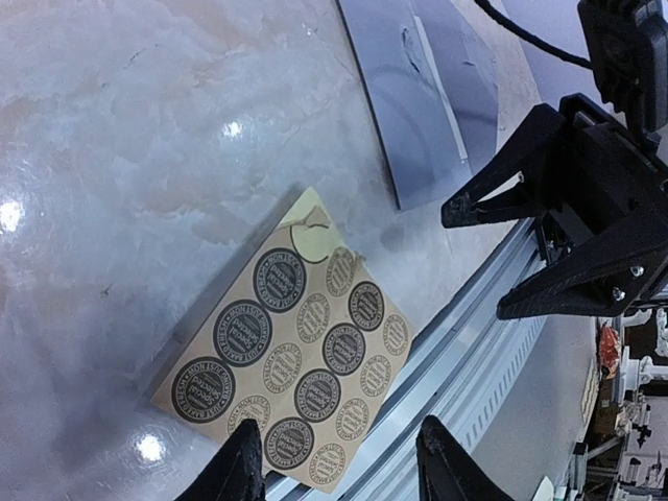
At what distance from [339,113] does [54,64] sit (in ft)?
0.490

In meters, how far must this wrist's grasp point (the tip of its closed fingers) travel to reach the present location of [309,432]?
0.083

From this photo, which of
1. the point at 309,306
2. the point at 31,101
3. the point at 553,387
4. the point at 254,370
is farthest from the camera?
the point at 553,387

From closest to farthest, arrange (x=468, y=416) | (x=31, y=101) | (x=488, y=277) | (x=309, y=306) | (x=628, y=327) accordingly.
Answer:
(x=31, y=101) < (x=309, y=306) < (x=468, y=416) < (x=488, y=277) < (x=628, y=327)

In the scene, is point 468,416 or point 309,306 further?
point 468,416

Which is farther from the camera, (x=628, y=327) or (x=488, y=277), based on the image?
(x=628, y=327)

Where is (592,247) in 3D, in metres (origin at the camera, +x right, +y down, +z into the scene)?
(0.102, -0.001, 0.122)

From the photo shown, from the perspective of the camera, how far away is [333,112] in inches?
7.74

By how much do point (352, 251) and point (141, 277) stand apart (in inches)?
4.21

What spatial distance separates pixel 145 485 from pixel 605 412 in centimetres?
325.4

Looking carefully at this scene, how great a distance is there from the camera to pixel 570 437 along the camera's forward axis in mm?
513

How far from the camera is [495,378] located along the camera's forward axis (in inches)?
11.65

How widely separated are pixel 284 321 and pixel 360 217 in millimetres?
74

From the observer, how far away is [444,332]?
0.818 ft

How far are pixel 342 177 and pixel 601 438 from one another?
3.819 m

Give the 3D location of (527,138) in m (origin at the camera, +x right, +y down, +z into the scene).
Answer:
(0.091, -0.053, 0.153)

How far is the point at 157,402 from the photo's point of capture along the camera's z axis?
4.85 inches

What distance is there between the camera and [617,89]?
0.328ft

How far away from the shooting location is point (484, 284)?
29.5 cm

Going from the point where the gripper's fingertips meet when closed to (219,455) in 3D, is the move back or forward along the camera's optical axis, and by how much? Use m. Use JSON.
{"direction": "back", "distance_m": 0.022}

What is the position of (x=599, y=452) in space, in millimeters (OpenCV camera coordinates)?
(2452, 1867, 2442)

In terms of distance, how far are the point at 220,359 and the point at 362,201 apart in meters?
0.114

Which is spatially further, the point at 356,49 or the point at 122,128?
the point at 356,49

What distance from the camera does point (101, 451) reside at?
0.105m

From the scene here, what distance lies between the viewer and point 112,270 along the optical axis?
0.118 metres

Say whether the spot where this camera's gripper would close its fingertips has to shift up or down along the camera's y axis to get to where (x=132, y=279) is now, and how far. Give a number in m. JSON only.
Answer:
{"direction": "up", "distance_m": 0.040}

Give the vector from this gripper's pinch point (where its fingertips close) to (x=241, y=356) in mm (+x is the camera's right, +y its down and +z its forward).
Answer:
(-41, -6, 55)
